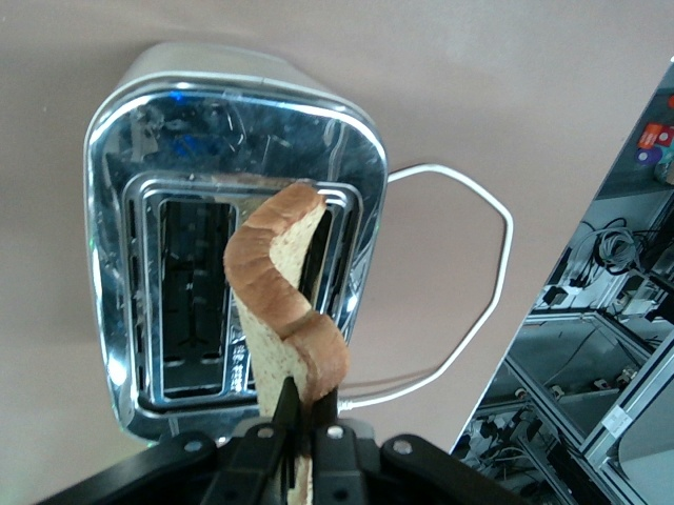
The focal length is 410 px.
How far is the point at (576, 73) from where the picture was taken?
444 millimetres
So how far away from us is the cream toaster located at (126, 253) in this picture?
199 millimetres
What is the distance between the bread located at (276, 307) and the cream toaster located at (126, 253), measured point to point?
99 millimetres
